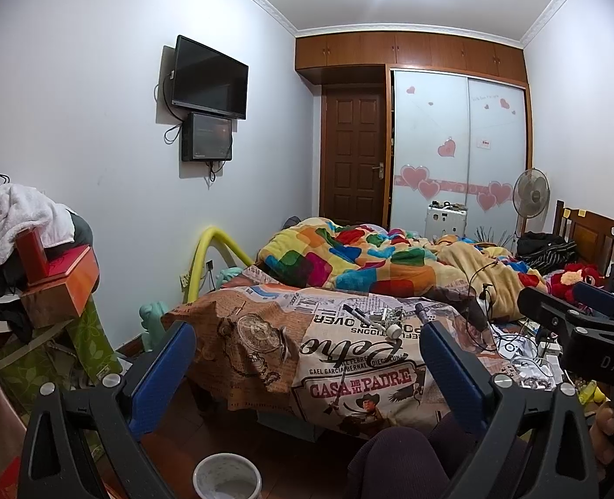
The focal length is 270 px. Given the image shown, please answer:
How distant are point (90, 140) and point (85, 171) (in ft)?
0.446

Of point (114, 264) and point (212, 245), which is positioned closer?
point (114, 264)

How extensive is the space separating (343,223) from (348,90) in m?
1.735

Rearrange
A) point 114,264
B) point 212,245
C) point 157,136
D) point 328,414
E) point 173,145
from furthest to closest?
1. point 212,245
2. point 173,145
3. point 157,136
4. point 114,264
5. point 328,414

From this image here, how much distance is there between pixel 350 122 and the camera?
3063 millimetres

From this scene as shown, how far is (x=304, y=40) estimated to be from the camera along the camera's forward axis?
2.327 metres

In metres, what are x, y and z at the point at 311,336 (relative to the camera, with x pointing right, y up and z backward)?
(0.012, -0.234, -0.698)

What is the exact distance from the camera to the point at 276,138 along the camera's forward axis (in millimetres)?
2372

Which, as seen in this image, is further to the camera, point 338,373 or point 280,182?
point 280,182

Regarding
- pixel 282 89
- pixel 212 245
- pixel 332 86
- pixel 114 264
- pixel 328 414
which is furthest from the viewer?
pixel 332 86

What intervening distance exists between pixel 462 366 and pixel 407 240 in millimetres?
1357

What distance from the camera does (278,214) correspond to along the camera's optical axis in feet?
8.572

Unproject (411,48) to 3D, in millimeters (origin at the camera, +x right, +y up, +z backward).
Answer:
(1054, 2024, -1993)

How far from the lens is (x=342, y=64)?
2295 mm

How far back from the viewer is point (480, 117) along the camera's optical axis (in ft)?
6.564

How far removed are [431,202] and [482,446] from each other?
2486 millimetres

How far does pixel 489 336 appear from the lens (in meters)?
0.708

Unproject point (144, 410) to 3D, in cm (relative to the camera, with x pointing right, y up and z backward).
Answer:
(-5.9, -5.9, -7.2)

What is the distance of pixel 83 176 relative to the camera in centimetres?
81.3

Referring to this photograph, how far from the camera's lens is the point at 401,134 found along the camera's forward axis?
2.340m

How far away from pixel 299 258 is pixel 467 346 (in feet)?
2.603

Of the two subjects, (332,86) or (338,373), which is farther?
(332,86)

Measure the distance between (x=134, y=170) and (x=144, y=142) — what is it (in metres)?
0.155
